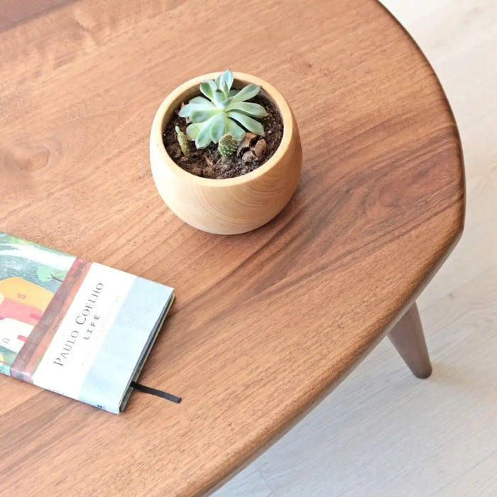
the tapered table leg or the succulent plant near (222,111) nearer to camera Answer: The succulent plant.
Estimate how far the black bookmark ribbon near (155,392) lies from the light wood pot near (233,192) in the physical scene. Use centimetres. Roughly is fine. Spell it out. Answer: Seventeen centimetres.
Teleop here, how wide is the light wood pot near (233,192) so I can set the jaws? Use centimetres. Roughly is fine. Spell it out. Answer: Twelve centimetres.
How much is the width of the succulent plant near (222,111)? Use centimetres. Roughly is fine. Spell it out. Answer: Seven centimetres.
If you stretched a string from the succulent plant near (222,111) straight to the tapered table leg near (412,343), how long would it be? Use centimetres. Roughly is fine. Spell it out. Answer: Forty-six centimetres.
